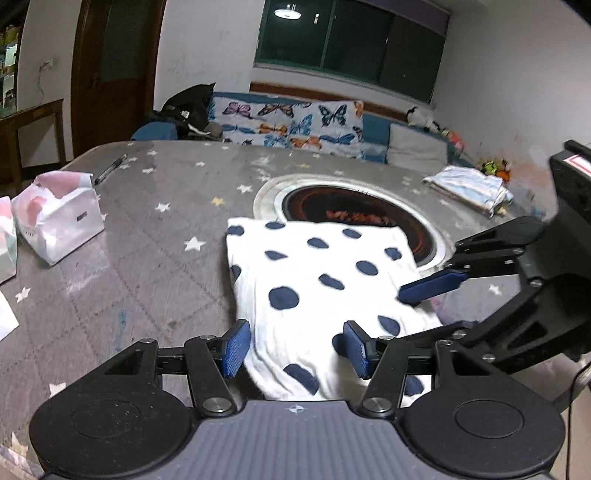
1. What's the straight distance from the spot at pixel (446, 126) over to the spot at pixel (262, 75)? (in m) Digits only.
2.03
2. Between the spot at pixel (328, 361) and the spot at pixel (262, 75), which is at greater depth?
spot at pixel (262, 75)
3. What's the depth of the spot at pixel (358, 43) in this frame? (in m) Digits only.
2.22
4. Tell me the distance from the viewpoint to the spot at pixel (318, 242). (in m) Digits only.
0.27
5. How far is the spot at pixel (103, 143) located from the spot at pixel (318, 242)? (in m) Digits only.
2.63
